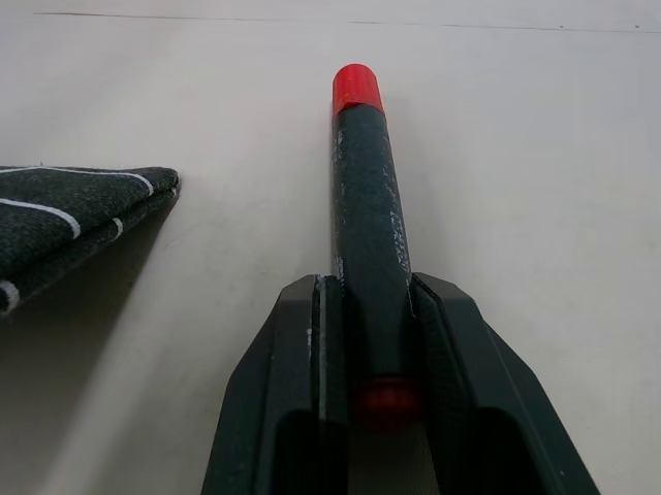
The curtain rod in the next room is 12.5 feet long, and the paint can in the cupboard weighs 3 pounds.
**Question:** distance the red marker at pixel (x=364, y=206) and the surface at (x=181, y=315)
(in mm) Roughly is fine. Answer in JSON.
**Answer:** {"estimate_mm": 53}

**Question:** what depth is the red marker at pixel (x=364, y=206) at
(in mm) Roughly is fine. Answer in JSON.
**Answer:** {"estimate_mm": 99}

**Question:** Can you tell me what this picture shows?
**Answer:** A dark marker with red ends sits between two black gripper jaws above a whitish surface, with a folded dark striped cloth at the left.

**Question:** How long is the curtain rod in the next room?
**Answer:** The curtain rod is 12.5 feet long.

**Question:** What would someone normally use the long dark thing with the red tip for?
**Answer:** It looks like a marker, which is used for writing or drawing.

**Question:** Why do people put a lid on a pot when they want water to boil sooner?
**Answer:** The lid traps heat and steam, so the water warms up faster.

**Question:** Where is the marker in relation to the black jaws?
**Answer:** Between them

